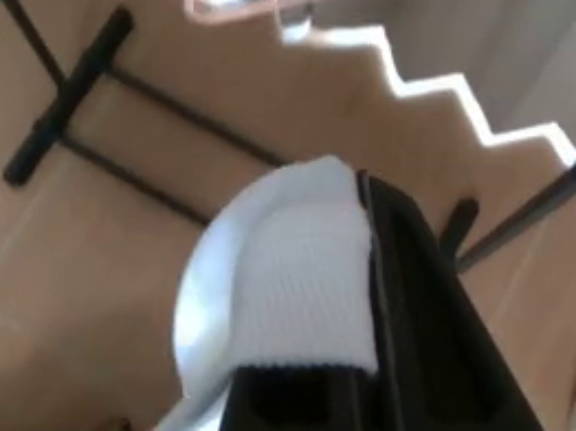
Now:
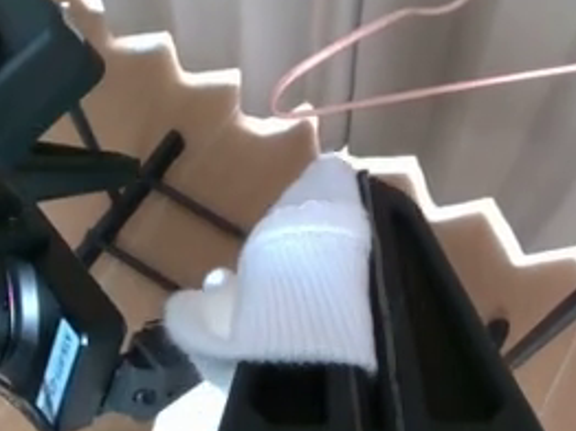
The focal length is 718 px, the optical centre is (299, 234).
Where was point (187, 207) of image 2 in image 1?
[141, 91]
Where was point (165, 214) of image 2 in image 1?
[118, 99]
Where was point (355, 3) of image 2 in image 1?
out of view
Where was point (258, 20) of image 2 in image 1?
out of view
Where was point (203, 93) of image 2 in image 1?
out of view
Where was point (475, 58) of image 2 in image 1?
out of view
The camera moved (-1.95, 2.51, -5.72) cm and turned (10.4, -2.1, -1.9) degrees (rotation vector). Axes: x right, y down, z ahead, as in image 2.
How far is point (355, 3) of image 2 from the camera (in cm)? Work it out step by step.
In image 1: out of view, so can't triangulate
Estimated depth ≈ 104.1 cm
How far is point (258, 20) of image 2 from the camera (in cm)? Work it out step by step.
In image 1: out of view, so can't triangulate
Estimated depth ≈ 123.9 cm
